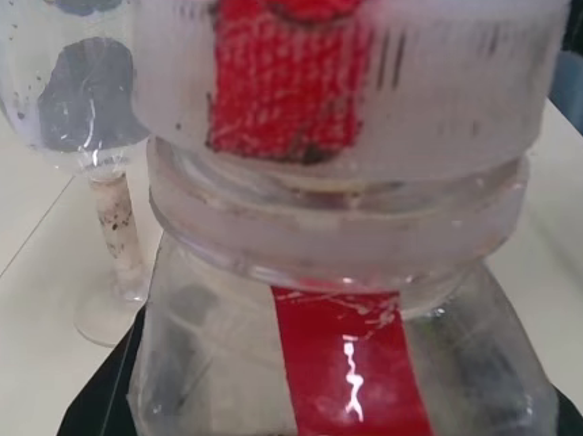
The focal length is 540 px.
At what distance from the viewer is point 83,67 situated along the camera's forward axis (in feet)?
0.653

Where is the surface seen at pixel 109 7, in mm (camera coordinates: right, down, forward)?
(-66, -76, 193)

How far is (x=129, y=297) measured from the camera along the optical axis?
0.961 ft

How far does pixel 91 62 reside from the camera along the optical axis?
19.9 cm

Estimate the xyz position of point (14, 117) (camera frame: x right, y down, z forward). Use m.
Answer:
(-0.112, -0.041, 0.211)

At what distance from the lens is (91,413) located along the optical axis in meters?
0.063

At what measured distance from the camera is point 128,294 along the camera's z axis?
0.954 feet

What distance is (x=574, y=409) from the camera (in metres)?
0.072

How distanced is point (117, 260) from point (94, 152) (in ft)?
0.235

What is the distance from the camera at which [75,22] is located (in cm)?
19.0

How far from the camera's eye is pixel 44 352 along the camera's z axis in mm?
270

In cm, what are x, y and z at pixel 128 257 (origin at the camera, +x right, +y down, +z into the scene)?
(-8.3, 2.0, 26.9)

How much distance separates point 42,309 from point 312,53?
0.292m

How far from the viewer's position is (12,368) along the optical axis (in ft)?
0.857

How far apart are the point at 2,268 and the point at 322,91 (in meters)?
0.335
